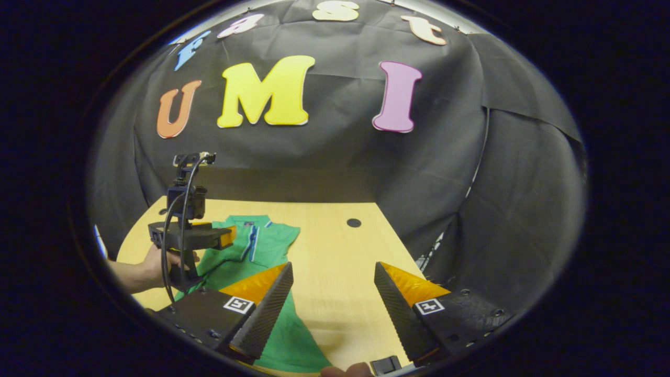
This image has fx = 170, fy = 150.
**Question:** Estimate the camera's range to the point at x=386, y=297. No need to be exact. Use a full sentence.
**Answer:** Measured from the camera, the point at x=386, y=297 is 4 inches away.

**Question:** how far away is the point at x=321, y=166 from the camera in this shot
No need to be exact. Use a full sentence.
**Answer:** Looking through the camera, the point at x=321, y=166 is about 23 inches away.

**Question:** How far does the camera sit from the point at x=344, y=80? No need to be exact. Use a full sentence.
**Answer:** Along the camera's viewing axis, the point at x=344, y=80 is 17 inches out.

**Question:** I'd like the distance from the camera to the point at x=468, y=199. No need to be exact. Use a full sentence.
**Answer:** The z-distance from the camera to the point at x=468, y=199 is 24 inches.

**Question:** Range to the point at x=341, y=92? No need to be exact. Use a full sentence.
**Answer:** The point at x=341, y=92 sits 18 inches from the camera.

